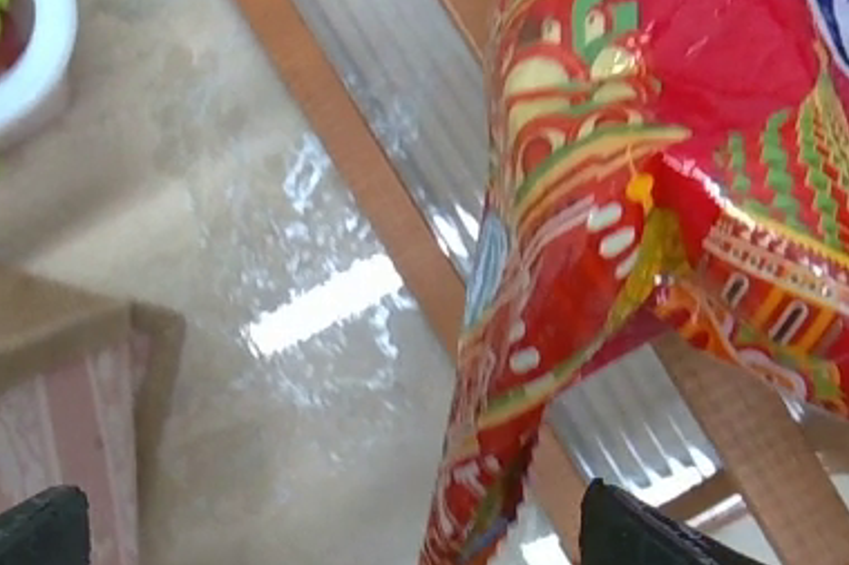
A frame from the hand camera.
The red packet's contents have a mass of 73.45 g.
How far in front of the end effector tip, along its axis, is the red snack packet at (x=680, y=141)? 1.0 cm
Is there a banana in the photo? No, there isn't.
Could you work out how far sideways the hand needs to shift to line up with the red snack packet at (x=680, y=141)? right 4.3 cm
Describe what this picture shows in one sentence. A shiny red packet with colorful printed designs is seen close up above a glossy beige surface and brown strips with ridged, clear or silvery material between them, with dark gripper tips at the bottom edge.
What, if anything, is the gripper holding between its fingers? Nothing
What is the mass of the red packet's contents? 73.45 g
